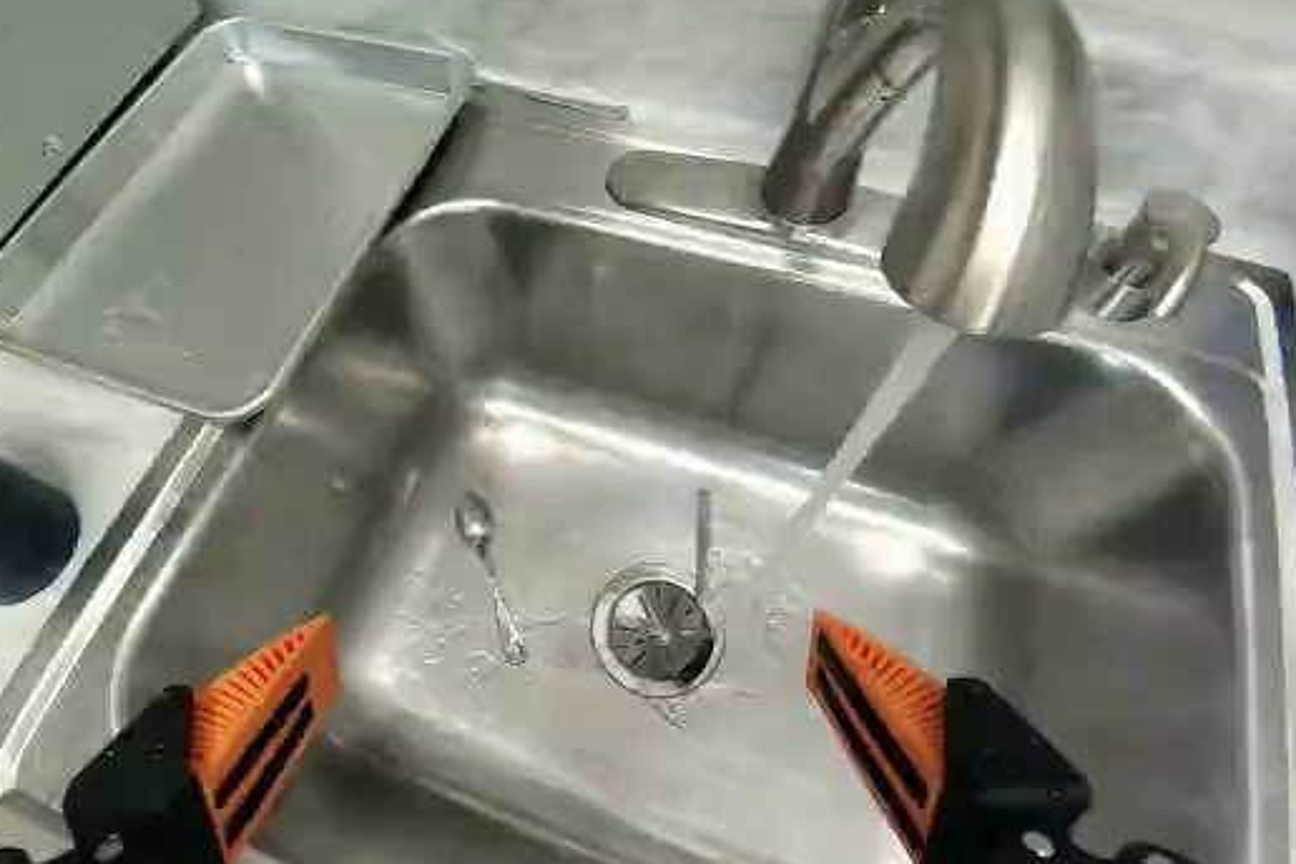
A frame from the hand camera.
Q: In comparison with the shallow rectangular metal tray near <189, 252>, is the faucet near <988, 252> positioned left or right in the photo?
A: Right
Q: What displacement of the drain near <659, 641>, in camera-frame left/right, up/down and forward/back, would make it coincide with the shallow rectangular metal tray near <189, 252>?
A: 0.322m left, 0.280m up and 0.107m back
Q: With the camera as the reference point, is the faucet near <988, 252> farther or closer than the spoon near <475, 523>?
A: Closer
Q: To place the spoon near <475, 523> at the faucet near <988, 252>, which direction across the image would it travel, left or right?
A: Right
